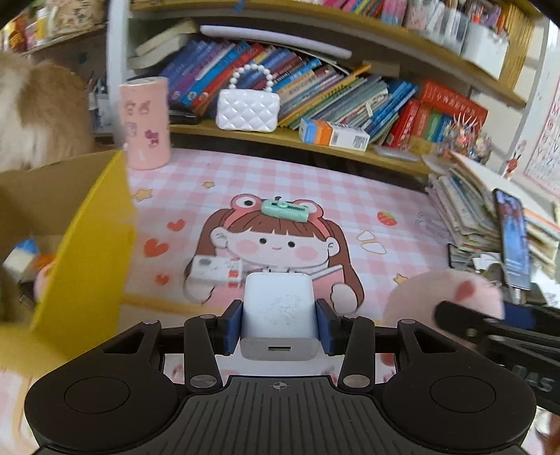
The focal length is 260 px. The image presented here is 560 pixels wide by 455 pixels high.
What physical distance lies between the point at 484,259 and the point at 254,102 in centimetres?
52.3

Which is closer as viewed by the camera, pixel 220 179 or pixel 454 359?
pixel 454 359

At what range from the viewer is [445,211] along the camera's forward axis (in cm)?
44.8

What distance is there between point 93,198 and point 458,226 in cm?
51.7

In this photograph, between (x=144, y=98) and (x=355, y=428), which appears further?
(x=144, y=98)

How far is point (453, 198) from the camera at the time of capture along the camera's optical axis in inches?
16.16

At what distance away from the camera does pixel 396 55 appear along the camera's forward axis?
0.477 metres

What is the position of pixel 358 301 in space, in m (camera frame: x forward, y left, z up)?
(0.289, -0.090, -0.069)

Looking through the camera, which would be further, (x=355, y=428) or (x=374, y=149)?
(x=374, y=149)

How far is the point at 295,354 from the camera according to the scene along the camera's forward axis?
130 millimetres

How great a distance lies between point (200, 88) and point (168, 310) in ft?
1.592

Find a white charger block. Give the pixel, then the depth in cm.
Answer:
(278, 308), 13.5 cm

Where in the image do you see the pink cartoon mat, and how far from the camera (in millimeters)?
(315, 182), 473 millimeters

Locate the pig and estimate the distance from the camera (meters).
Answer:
(442, 298), 0.138 meters

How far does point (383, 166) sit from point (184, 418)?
581 millimetres

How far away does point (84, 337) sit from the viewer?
0.460 ft

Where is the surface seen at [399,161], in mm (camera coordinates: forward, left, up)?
(540, -273, 186)

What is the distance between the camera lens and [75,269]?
0.141m

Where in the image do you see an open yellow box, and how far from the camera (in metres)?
(87, 245), 0.163 metres

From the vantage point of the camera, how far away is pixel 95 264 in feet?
0.575

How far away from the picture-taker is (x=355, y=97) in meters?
0.495

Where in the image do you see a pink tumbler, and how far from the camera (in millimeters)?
[145, 122], 362 millimeters

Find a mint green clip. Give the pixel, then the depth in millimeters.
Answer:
[285, 209], 371 millimeters
